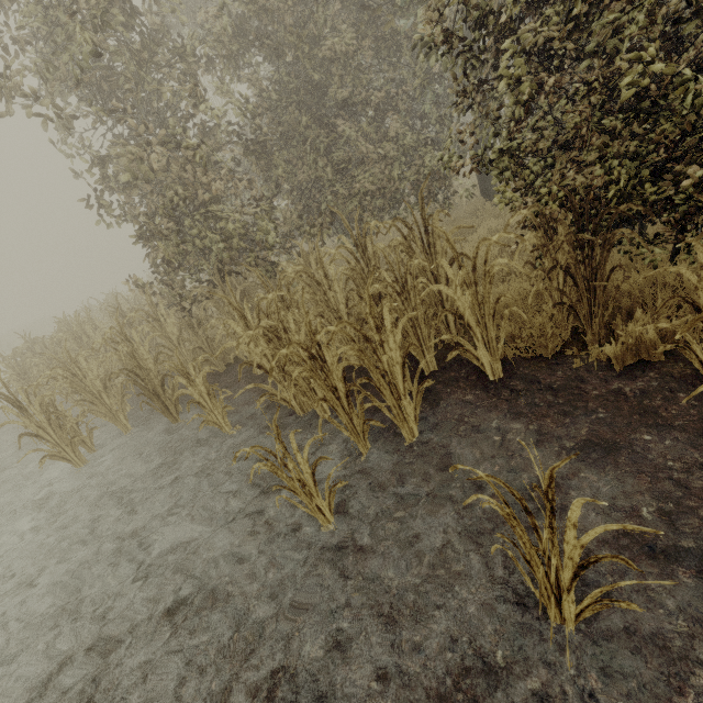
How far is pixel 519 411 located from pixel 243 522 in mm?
2827

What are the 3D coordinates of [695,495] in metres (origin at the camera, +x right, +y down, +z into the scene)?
(2.10, 0.88, 2.14)

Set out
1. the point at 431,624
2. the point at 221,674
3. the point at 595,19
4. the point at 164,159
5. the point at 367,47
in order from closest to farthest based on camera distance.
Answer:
1. the point at 431,624
2. the point at 221,674
3. the point at 595,19
4. the point at 164,159
5. the point at 367,47

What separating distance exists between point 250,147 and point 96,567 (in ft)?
25.0

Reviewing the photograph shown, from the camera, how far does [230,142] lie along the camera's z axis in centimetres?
677

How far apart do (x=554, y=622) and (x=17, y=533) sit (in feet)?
21.3

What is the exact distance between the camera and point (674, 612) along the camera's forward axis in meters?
1.76

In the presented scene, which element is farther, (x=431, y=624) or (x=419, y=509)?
(x=419, y=509)

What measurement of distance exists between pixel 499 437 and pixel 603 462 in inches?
29.9

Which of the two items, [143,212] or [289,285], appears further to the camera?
[143,212]

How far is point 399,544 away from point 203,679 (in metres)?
1.55

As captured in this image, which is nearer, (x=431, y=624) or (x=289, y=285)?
(x=431, y=624)

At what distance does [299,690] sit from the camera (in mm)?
2080

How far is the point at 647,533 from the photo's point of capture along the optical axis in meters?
2.08

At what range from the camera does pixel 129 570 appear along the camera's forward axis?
344 cm

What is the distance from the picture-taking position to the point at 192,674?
2.38 metres

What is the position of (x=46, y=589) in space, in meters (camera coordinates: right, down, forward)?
(-3.17, 2.47, 3.65)

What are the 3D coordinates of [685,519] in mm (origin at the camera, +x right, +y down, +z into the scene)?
(1966, 985, 2066)

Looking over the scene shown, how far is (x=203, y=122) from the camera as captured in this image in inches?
237

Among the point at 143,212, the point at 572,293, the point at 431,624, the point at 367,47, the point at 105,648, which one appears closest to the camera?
the point at 431,624

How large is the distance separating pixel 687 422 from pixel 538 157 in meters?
2.62

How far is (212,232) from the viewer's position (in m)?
6.30

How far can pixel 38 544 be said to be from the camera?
441cm
